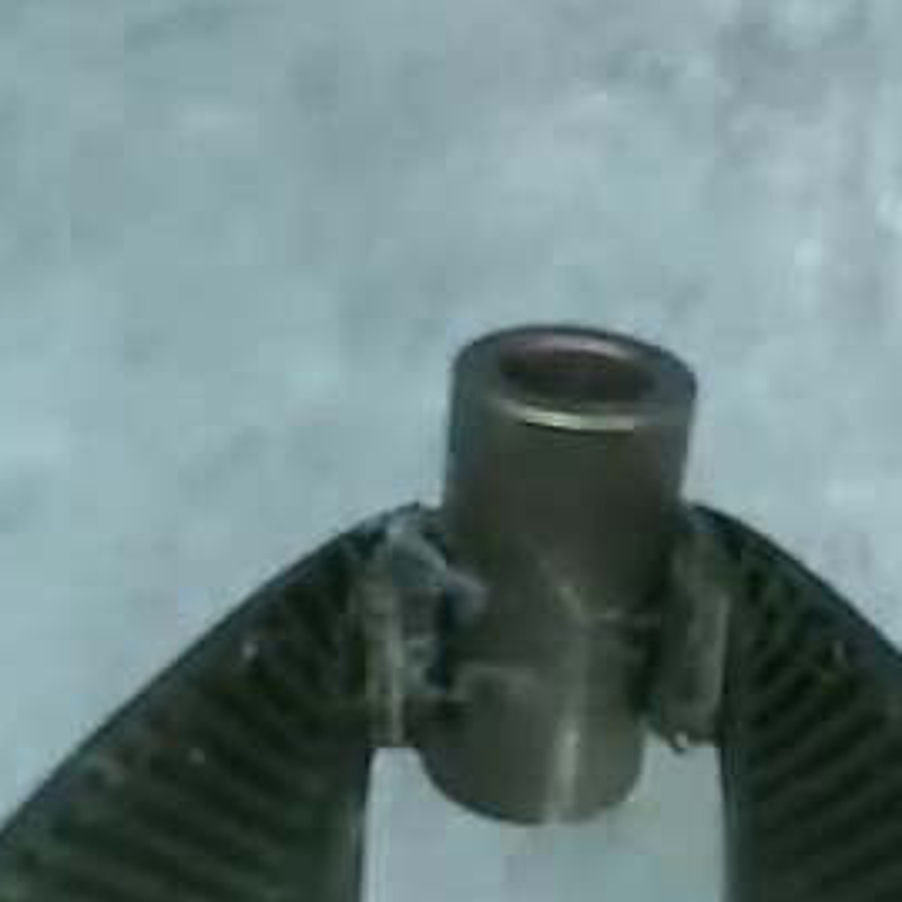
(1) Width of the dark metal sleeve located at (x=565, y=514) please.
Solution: 1.5 centimetres
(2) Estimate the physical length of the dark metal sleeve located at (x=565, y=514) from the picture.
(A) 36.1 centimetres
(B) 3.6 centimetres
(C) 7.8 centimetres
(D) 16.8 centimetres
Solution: B
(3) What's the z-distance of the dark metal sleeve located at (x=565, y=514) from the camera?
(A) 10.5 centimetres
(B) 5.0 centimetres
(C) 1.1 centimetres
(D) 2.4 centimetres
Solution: A
